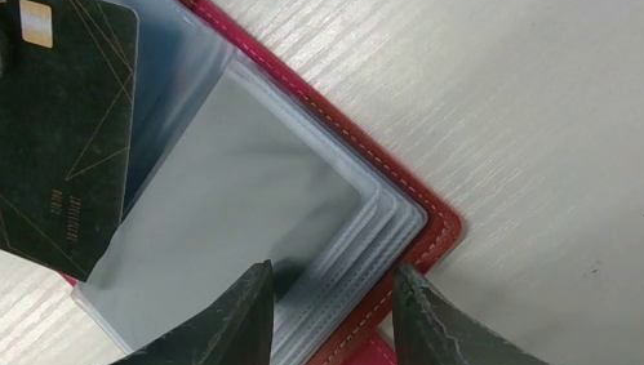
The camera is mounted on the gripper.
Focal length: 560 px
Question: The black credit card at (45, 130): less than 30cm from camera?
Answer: Yes.

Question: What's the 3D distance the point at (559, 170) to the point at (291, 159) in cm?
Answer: 6.9cm.

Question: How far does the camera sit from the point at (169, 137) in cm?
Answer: 16.4cm.

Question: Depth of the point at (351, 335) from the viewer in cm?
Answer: 15.9cm.

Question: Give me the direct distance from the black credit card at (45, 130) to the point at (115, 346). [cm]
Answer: 7.8cm.

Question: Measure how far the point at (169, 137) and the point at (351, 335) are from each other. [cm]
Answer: 7.8cm.

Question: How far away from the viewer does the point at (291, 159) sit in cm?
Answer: 14.7cm.

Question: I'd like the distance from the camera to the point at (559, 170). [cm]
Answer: 14.2cm.

